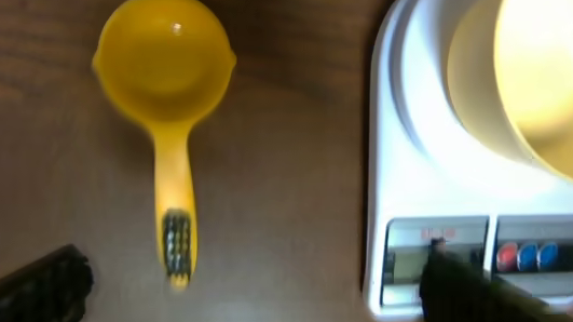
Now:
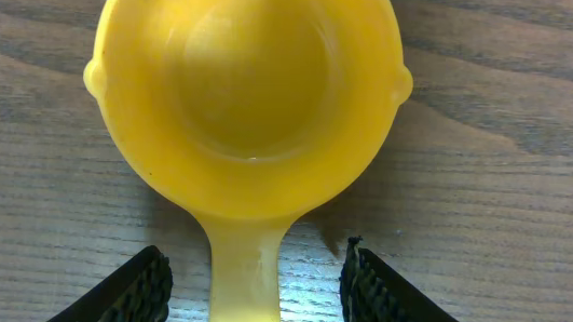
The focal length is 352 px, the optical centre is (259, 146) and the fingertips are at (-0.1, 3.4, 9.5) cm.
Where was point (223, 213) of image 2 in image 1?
[159, 120]
